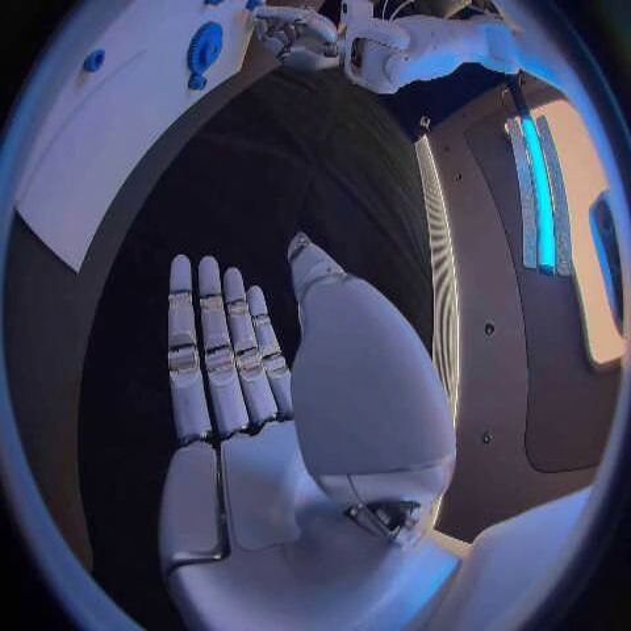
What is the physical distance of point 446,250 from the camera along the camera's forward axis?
1.25 m
